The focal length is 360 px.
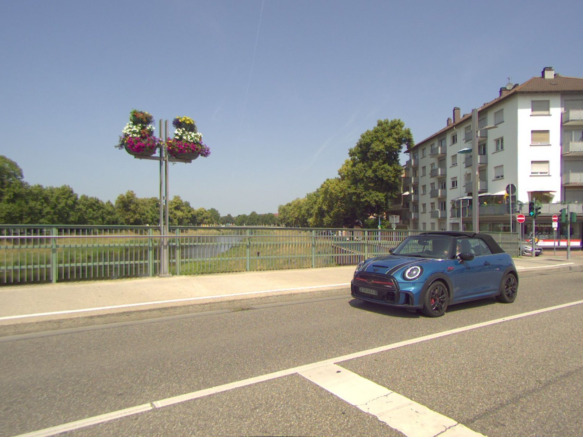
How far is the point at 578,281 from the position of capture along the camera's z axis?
10630mm

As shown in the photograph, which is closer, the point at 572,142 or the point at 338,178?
the point at 572,142

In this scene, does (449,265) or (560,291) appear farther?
(560,291)

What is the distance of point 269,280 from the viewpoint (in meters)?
8.73

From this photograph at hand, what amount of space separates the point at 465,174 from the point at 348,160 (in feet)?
65.9

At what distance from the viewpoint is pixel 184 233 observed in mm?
9492

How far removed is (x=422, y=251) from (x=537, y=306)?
2261 mm

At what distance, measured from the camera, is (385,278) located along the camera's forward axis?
697 cm

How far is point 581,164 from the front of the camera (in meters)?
36.0

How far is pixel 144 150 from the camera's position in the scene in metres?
8.94

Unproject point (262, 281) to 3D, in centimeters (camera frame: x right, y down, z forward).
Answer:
(-70, 147, 868)

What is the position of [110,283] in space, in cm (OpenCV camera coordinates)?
(-407, 140, 790)

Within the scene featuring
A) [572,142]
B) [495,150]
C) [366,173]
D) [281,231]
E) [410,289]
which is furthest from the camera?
[366,173]

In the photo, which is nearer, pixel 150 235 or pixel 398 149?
pixel 150 235

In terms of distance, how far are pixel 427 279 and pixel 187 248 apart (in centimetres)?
618

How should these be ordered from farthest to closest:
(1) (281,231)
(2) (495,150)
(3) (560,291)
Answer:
(2) (495,150)
(1) (281,231)
(3) (560,291)

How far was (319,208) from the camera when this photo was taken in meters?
72.7

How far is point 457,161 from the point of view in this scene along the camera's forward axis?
1843 inches

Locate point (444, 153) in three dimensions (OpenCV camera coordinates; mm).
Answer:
(21107, -8610, 50529)

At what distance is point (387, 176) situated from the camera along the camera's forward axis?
53014 mm

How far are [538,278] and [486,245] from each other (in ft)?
15.3

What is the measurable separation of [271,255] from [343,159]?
182ft

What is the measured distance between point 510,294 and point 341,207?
5329cm
